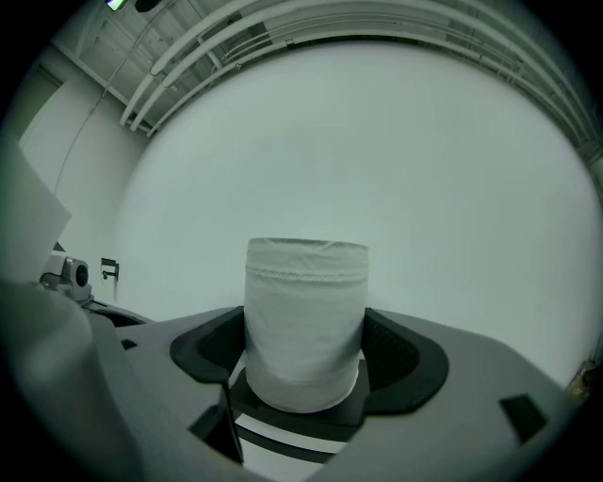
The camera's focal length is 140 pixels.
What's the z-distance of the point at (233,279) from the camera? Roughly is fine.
197 mm.
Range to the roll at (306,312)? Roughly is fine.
57 mm.
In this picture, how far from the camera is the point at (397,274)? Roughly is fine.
144 mm.
